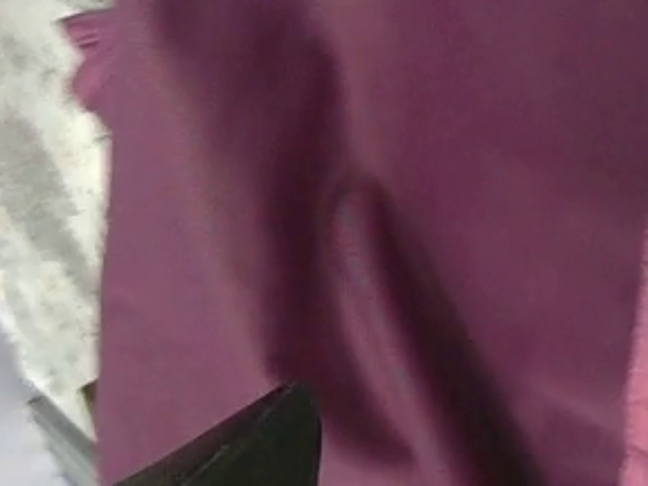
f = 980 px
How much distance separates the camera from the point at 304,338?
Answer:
22.0 cm
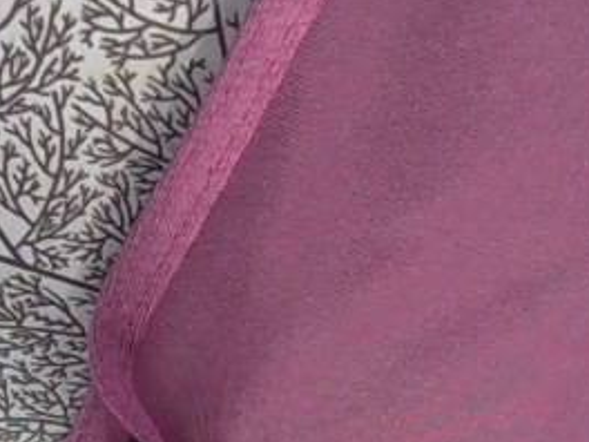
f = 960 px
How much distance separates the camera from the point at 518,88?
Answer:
13.4 cm
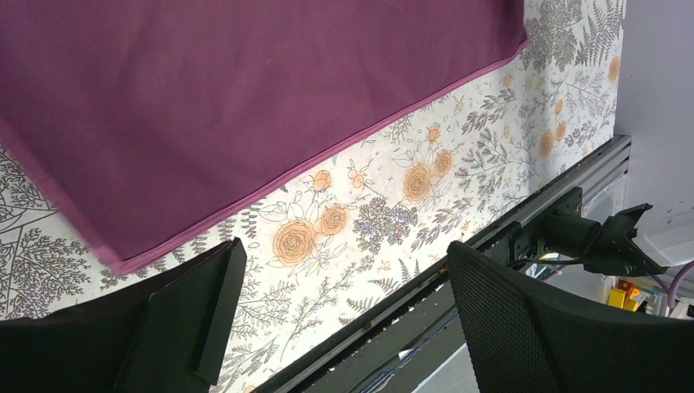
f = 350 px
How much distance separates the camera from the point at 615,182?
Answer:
69.0 cm
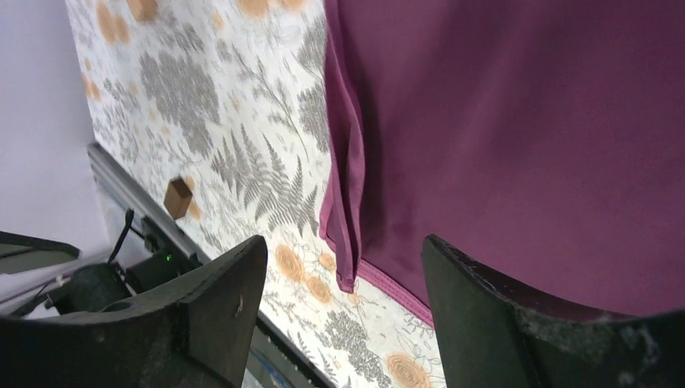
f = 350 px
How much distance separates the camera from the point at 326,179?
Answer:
27.0 cm
